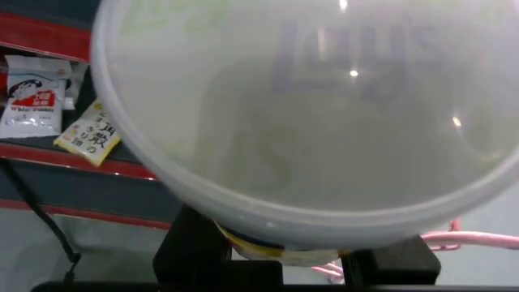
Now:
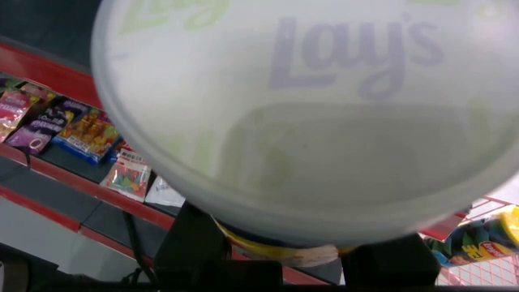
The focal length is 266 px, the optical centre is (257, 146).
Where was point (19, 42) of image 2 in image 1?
out of view
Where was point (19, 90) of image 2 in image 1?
out of view
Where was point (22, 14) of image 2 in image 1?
out of view
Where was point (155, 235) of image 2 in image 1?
[46, 182]
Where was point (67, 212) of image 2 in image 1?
out of view
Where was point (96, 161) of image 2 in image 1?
out of view
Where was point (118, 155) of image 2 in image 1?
out of view
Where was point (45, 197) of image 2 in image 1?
out of view
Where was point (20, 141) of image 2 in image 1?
out of view
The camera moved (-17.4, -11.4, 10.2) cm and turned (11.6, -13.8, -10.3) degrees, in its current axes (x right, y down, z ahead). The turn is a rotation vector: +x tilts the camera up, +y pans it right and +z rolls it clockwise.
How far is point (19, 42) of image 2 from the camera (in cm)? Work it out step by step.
Match in image 1: out of view, so can't triangulate
Depth ≈ 36.3 cm
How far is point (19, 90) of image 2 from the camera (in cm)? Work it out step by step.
Match in image 1: out of view, so can't triangulate
Depth ≈ 82.0 cm
